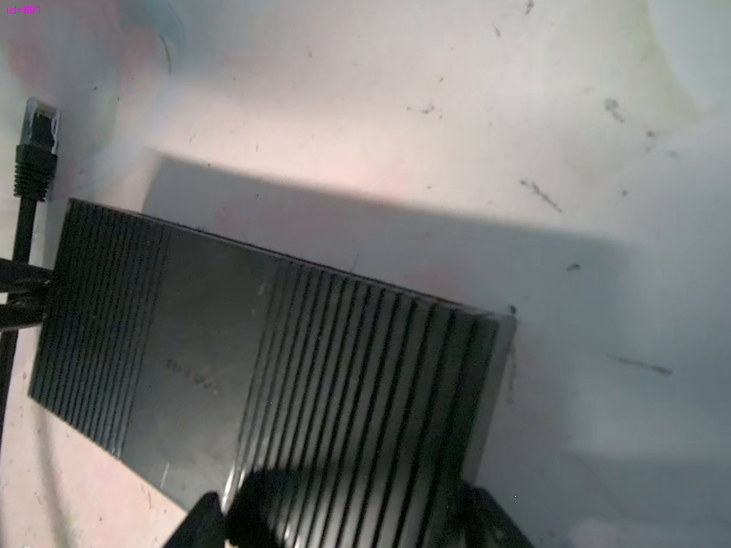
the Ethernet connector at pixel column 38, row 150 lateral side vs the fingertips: Left
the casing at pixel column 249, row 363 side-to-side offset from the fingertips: Left by 2.0 centimeters
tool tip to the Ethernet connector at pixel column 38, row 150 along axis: 12.8 centimeters
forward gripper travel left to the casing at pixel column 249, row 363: 1.9 centimeters
